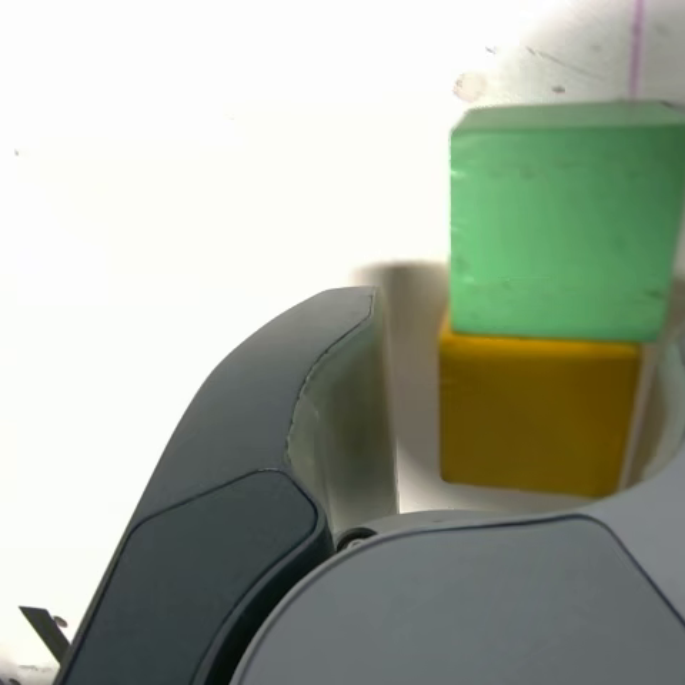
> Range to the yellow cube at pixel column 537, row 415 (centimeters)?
11.8 cm.
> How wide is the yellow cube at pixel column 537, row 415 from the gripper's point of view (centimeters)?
3.9 cm.
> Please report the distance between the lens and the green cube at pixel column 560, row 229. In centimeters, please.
10.4 cm.
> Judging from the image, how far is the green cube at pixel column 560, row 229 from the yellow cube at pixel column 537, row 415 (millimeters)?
39 mm.
